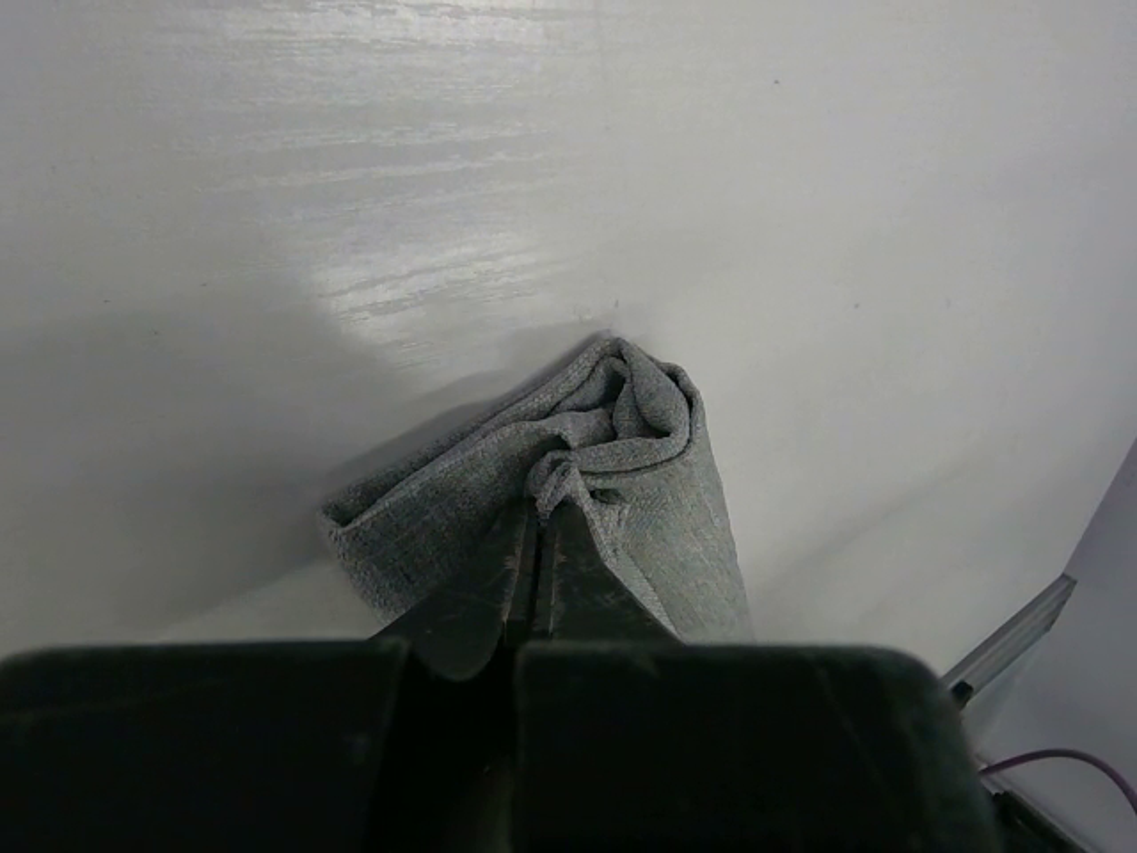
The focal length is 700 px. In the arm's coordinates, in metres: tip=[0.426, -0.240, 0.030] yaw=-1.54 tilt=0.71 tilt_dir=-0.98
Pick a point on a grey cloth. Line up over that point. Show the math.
Grey cloth: pixel (606, 436)
Spot straight below the gripper: (509, 480)
Error right in the image: about 0.017 m
Error up in the image: about 0.011 m
Image right, in the arm's axes = (cos(yaw), sin(yaw)) = (cos(-1.54), sin(-1.54)) = (0.031, -1.000)
Image up, in the arm's axes = (-sin(yaw), cos(yaw)) = (1.000, 0.031)
Move = error right * image right + error up * image up = 0.017 * (0.031, -1.000) + 0.011 * (1.000, 0.031) = (0.012, -0.017) m
New position = tip + move = (0.426, -0.240) + (0.012, -0.017) = (0.438, -0.257) m
Length of the move = sqrt(0.012^2 + (-0.017)^2) = 0.021 m
Lined up before the move (within 0.02 m)? 0.021 >= 0.02, so no
